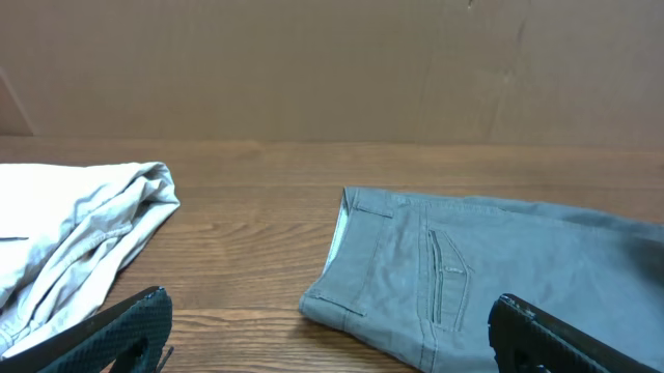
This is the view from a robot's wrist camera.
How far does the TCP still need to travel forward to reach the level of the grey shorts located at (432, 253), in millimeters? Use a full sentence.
Measured along the approach axis, the fingertips are short of the grey shorts located at (432, 253) by 224 mm.
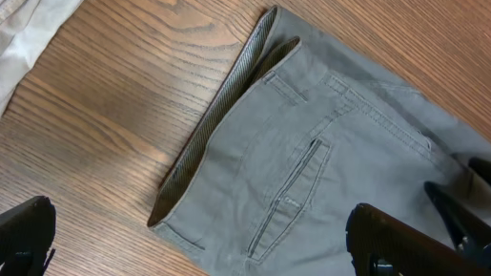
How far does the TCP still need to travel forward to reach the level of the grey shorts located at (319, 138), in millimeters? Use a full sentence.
Measured along the approach axis, the fingertips are short of the grey shorts located at (319, 138) by 195 mm.
